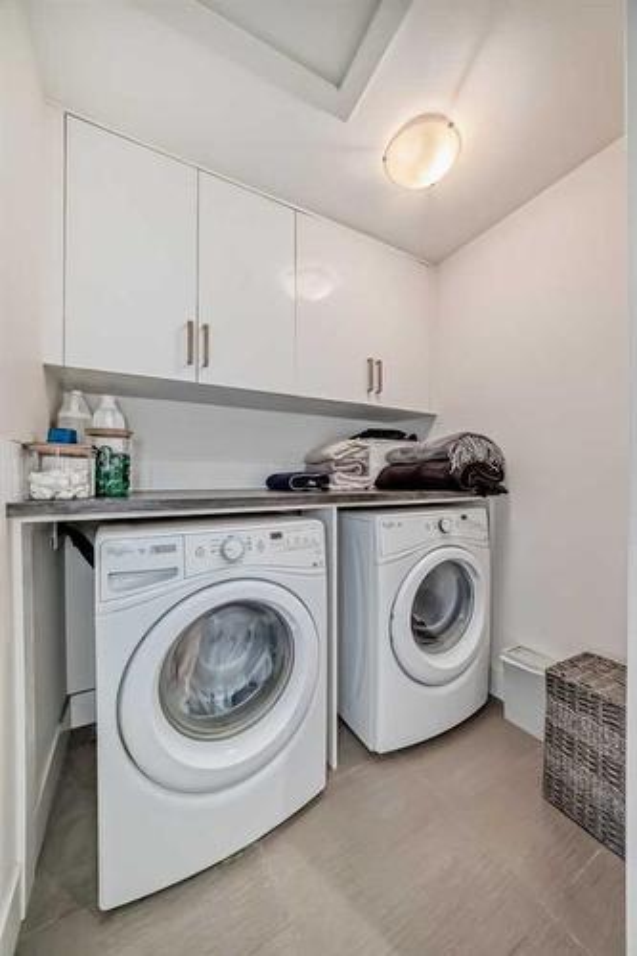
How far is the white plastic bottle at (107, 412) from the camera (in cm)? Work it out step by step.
Edge pixels: (92, 421), (127, 421)
Real span ≈ 12.4 cm
Apparent span = 127 − 92 = 35 px
Focal length ≈ 370 px
Depth = focal length × real span ÷ apparent span = 370 × 12.4 ÷ 35 = 131.1 cm
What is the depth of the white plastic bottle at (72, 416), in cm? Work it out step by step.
Edge pixels: (77, 390), (77, 442)
Real span ≈ 18.9 cm
Apparent span = 442 − 390 = 52 px
Depth = focal length × real span ÷ apparent span = 370 × 18.9 ÷ 52 = 134.5 cm
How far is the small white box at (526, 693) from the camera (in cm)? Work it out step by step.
Edge pixels: (528, 647), (517, 727)
Real span ≈ 32.0 cm
Apparent span = √((528 − 517)² + (727 − 647)²) = 81 px
Depth = focal length × real span ÷ apparent span = 370 × 32.0 ÷ 81 = 146.2 cm
